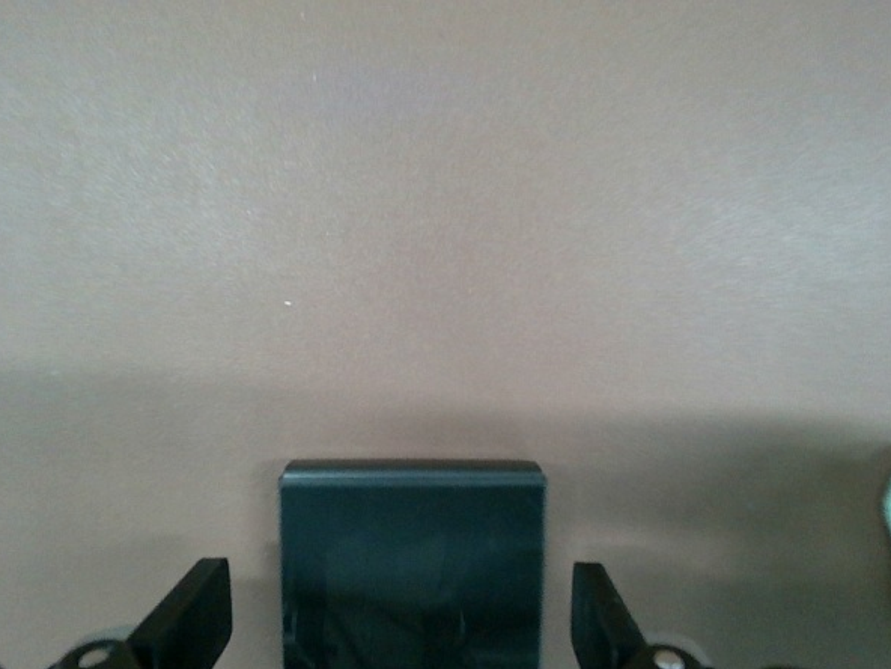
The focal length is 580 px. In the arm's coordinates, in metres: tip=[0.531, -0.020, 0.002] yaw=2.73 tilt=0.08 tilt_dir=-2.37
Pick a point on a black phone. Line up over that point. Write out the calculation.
Black phone: pixel (411, 582)
Where the gripper would land: (406, 576)
Gap right in the image ≈ 0.001 m
Gap up in the image ≈ -0.001 m
Image right, in the arm's axes = (cos(yaw), sin(yaw)) = (cos(2.73), sin(2.73)) = (-0.916, 0.400)
Image up, in the arm's axes = (-sin(yaw), cos(yaw)) = (-0.400, -0.916)
Move = gap right · image right + gap up · image up = 0.001 · (-0.916, 0.400) + (-0.001) · (-0.400, -0.916) = (-0.001, 0.001) m
Goal = tip + move = (0.531, -0.020) + (-0.001, 0.001) = (0.530, -0.019) m
Distance to move = √((-0.001)² + 0.001²) = 0.001 m
Lined up before the move (within 0.02 m)? 0.001 < 0.02, so yes
